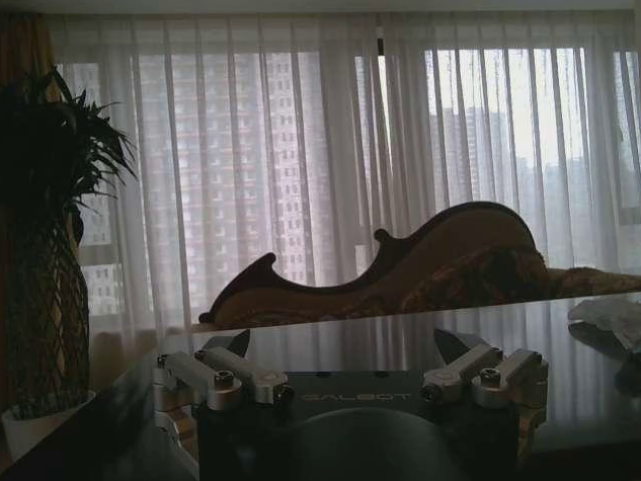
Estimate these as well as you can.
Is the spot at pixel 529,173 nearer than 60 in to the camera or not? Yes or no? no
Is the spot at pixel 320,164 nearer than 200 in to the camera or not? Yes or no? yes
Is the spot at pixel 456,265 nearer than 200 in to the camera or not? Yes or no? yes
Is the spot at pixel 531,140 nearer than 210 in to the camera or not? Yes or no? yes
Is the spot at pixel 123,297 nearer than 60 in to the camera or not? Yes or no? no
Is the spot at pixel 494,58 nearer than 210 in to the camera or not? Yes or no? yes
